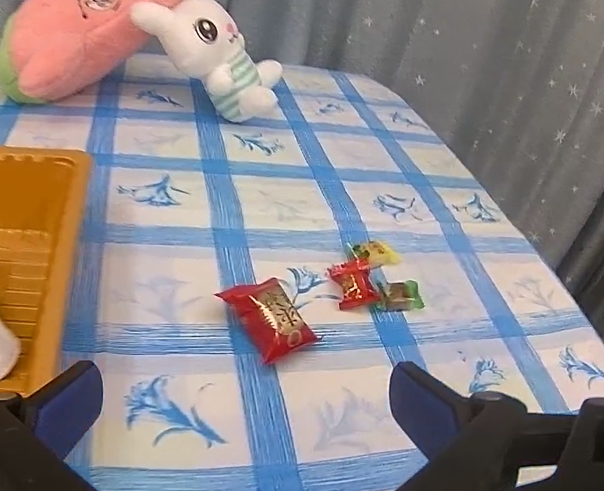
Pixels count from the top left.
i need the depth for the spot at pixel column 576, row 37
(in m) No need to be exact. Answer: Roughly 0.98m from the viewpoint.
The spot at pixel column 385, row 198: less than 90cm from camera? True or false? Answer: True
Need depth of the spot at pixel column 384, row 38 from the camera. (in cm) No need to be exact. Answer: I'd say 89cm.
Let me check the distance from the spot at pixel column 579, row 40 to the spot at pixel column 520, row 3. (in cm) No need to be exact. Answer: roughly 19cm
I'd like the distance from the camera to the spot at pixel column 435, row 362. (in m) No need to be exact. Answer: I'd estimate 0.38m.
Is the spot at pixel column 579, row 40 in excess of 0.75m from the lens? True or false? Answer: True
